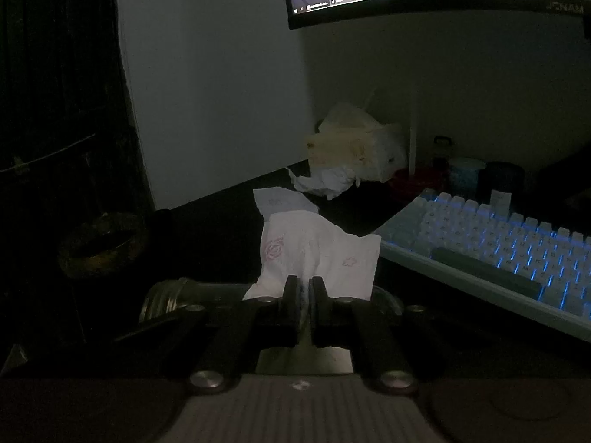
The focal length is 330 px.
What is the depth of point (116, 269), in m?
0.375
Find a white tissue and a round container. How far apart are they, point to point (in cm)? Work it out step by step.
White tissue: at (271, 200), depth ≈ 46.1 cm
Round container: at (464, 170), depth ≈ 45.9 cm
Difference in the image plane ≈ 30.2 cm
Depth difference = 46.1 − 45.9 = 0.2 cm
Total distance = √(difference in the image plane² + depth difference²) = √(30.2² + 0.2²) = 30.2 cm
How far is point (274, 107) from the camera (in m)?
1.006
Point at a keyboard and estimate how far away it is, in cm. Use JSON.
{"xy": [563, 280], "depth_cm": 23.3}
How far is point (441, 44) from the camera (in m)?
0.533
